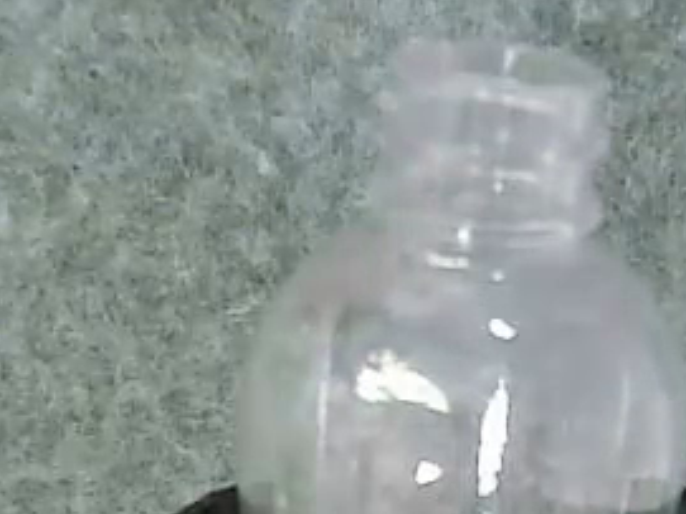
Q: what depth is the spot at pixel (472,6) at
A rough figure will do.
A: 200 mm
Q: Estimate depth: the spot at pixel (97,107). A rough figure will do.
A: 192 mm
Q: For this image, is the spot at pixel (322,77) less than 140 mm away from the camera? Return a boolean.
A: false
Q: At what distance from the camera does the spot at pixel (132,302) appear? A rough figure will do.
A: 197 mm
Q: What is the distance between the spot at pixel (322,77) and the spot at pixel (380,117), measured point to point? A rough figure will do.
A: 12 mm
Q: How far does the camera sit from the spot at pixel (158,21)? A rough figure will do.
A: 192 mm
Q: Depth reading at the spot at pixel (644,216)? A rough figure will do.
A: 210 mm
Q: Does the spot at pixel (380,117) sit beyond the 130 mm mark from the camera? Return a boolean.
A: true
